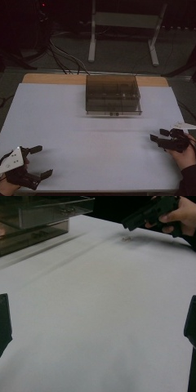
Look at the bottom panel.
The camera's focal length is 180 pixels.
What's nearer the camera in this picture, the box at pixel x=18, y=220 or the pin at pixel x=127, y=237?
the box
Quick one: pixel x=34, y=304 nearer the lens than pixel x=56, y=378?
no
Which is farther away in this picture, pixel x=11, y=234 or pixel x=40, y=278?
pixel x=11, y=234
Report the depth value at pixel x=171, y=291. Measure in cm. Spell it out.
thirty centimetres
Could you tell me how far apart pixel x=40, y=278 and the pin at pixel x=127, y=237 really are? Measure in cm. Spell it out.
thirty-two centimetres
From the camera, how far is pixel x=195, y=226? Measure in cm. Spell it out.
forty-four centimetres
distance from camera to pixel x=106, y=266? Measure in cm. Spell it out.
thirty-five centimetres
